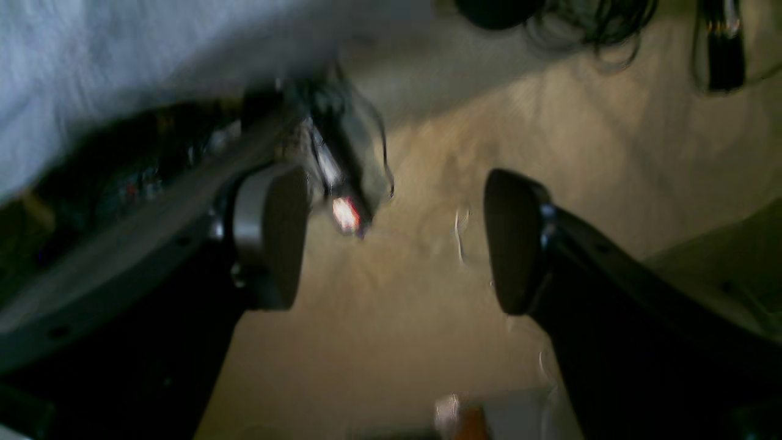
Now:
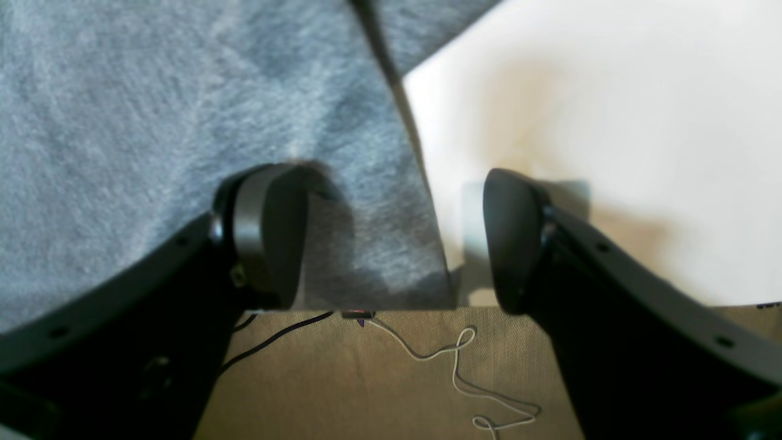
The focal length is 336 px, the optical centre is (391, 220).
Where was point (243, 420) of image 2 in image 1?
[288, 363]
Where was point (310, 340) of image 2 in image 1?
[322, 269]
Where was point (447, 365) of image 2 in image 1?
[452, 249]
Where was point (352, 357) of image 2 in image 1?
[365, 272]
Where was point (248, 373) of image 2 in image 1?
[277, 320]
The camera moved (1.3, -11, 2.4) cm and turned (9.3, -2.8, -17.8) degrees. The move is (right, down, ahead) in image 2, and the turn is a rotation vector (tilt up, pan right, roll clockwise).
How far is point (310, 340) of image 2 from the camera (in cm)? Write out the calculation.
Same point in image 1: (322, 269)
Lens distortion: small
Without the rotation = (322, 269) rotated by (-9.3, 2.8, 17.8) degrees = (316, 303)
Parallax in y = 303 − 340 = -37 px
Pixels from centre = 303 − 220 = 83 px
Depth = (focal length × move down − pixels from centre × move ahead) / parallax = (336 × (-11) − 83 × 2.4) / (-37) = (-3696 − 199.2) / (-37) = -3895.2 / (-37) = 105.3 cm
